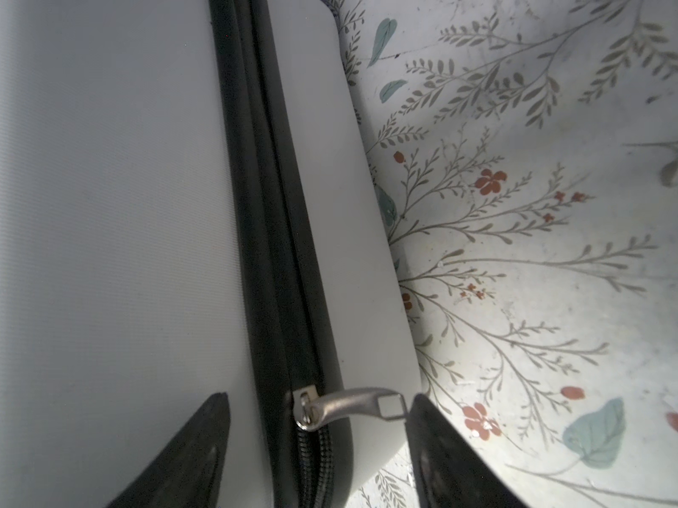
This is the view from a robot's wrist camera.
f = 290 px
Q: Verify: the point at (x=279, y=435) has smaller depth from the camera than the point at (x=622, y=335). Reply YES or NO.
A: YES
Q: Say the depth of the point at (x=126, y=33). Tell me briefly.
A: 0.092 m from the camera.
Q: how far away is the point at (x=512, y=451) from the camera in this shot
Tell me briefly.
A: It's roughly 0.159 m from the lens.
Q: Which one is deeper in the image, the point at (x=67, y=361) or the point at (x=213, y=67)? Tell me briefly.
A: Farther: the point at (x=213, y=67)
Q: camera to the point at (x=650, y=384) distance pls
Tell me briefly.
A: Approximately 0.124 m.
